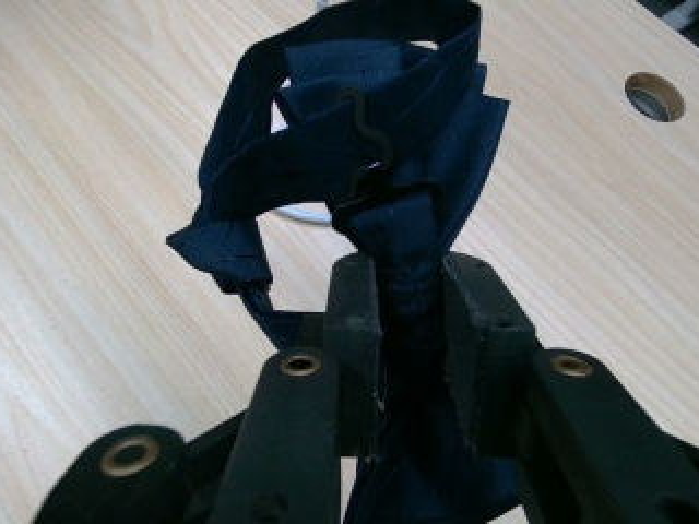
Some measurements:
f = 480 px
distance the dark blue strap at pixel <374, 140> and the spot at <66, 92>
Report lengths in m. Answer in a sentence.
Between the dark blue strap at pixel <374, 140> and the spot at <66, 92>, the distance is 0.286 m.

Depth of the dark blue strap at pixel <374, 140> from the viewer (m)? Answer in a sentence.
The dark blue strap at pixel <374, 140> has a depth from the camera of 0.092 m.

Estimate the extra distance from the camera to the spot at <66, 92> compared with the spot at <562, 494>. Report lengths in m. Answer in a sentence.
The range offset of the spot at <66, 92> beyond the spot at <562, 494> is 0.238 m.

How much farther from the viewer is the spot at <413, 184> than the spot at <579, 370> (m)? Answer in a sentence.
The difference in camera distance, the spot at <413, 184> minus the spot at <579, 370>, is 0.027 m.

Find the distance between the spot at <545, 405> and the spot at <562, 494>. Report lengths in m. Answer in a sentence.
From the spot at <545, 405> to the spot at <562, 494> it is 0.011 m.

By how much does the camera's distance to the spot at <662, 136> exceed its distance to the spot at <333, 256> (m)? Answer in a sentence.
Taking the spot at <333, 256> as the reference, the spot at <662, 136> is farther away by 0.068 m.

Could you check if the spot at <545, 405> is closer to the camera than 0.04 m?
no

